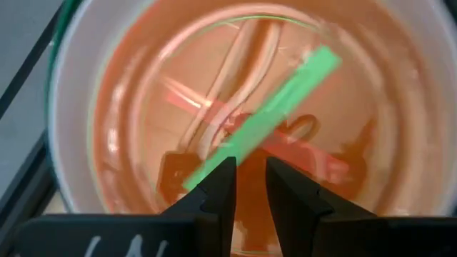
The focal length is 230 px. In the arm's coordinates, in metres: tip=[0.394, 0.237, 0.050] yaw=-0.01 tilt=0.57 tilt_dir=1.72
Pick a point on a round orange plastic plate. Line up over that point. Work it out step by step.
Round orange plastic plate: pixel (235, 93)
Spot straight below the gripper: (251, 171)
Offset right in the picture ≈ -0.006 m
Offset up in the picture ≈ 0.037 m
Picture right, in the arm's axes = (cos(yaw), sin(yaw)) = (cos(-0.01), sin(-0.01)) = (1.000, -0.010)
Picture up, in the arm's axes = (-sin(yaw), cos(yaw)) = (0.010, 1.000)
Move = offset right × picture right + offset up × picture up = -0.006 × (1.000, -0.010) + 0.037 × (0.010, 1.000) = (-0.006, 0.037) m
Goal = tip + move = (0.394, 0.237) + (-0.006, 0.037) = (0.388, 0.274) m
Distance to move = √((-0.006)² + 0.037²) = 0.037 m
Lined up before the move (within 0.02 m)? 0.037 ≥ 0.02, so no
